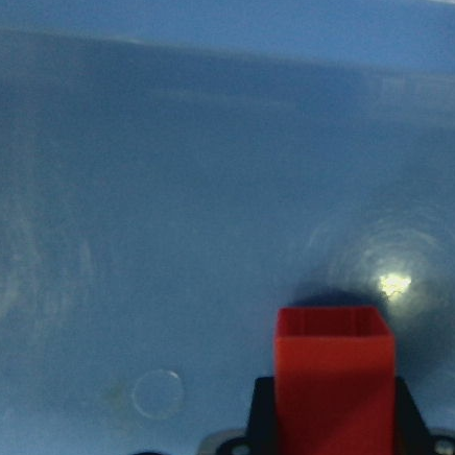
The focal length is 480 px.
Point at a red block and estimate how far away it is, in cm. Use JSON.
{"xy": [334, 352], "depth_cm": 12.9}
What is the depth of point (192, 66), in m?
0.146
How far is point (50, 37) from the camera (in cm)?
14.0
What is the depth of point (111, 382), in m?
0.153
